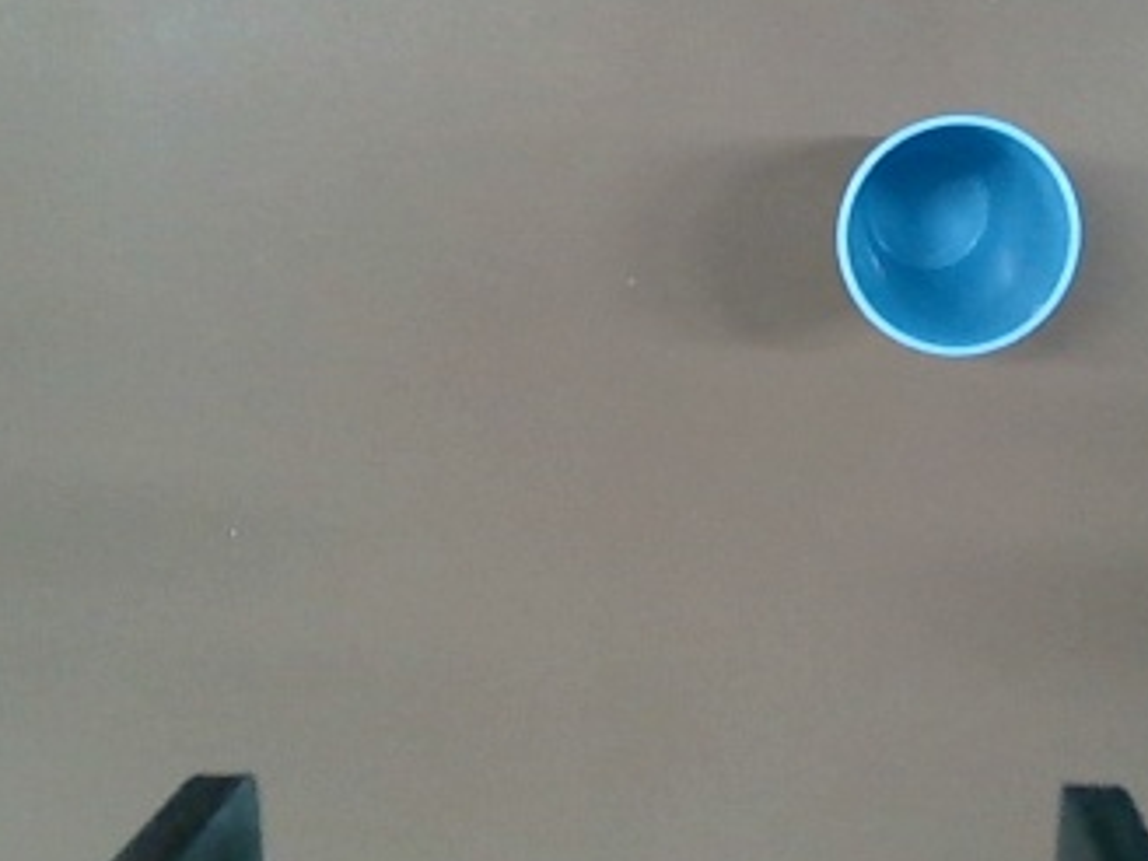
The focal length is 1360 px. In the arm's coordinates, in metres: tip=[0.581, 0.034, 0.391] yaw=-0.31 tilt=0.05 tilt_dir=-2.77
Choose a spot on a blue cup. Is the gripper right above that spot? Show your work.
Blue cup: at (957, 215)
Spot straight below the gripper: (759, 330)
Gap right in the picture ≈ 0.080 m
Gap up in the picture ≈ 0.047 m
Picture right, in the arm's axes = (cos(yaw), sin(yaw)) = (cos(-0.31), sin(-0.31)) = (0.952, -0.305)
Picture up, in the arm's axes = (-sin(yaw), cos(yaw)) = (0.305, 0.952)
Move = gap right · picture right + gap up · picture up = 0.080 · (0.952, -0.305) + 0.047 · (0.305, 0.952) = (0.090, 0.020) m
New position = tip + move = (0.581, 0.034) + (0.090, 0.020) = (0.671, 0.054) m
Distance to move = √(0.090² + 0.020²) = 0.092 m
Lined up (within 0.02 m)? 0.092 ≥ 0.02, so no
